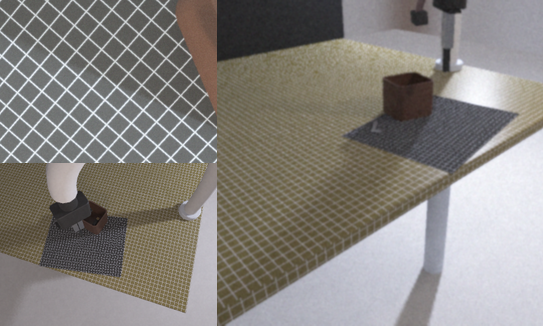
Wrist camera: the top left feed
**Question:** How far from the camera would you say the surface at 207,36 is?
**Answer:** Approx. 15.4 cm

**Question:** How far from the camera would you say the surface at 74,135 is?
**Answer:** Approx. 21.7 cm

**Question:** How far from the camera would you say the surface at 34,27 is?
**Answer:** Approx. 21.3 cm

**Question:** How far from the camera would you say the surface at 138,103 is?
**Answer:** Approx. 21.4 cm

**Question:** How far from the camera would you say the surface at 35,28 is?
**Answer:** Approx. 21.3 cm

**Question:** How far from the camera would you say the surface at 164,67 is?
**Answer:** Approx. 21.2 cm

